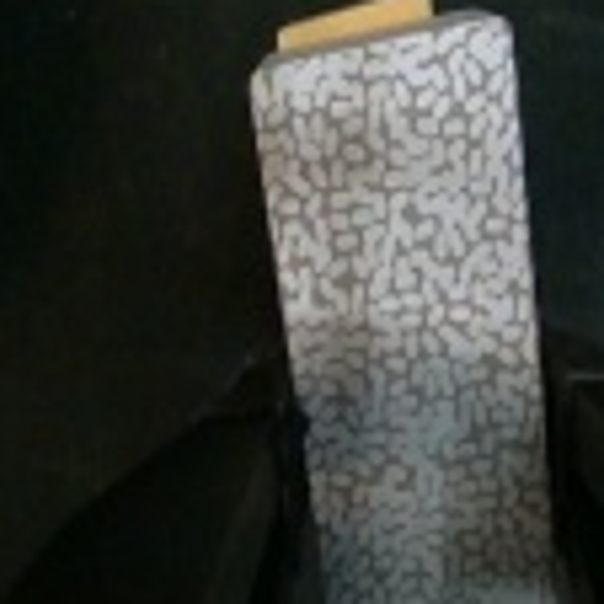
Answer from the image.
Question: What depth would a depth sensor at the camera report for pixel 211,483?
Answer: 9.7 centimeters.

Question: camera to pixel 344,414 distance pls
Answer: 11.9 centimeters.

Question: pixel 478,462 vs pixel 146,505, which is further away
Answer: Pixel 478,462.

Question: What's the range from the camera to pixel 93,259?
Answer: 17.3 centimeters.

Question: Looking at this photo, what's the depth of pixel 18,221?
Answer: 17.2 centimeters.

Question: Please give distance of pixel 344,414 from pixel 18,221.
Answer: 8.5 centimeters.

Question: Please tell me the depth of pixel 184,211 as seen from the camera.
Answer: 17.1 centimeters.

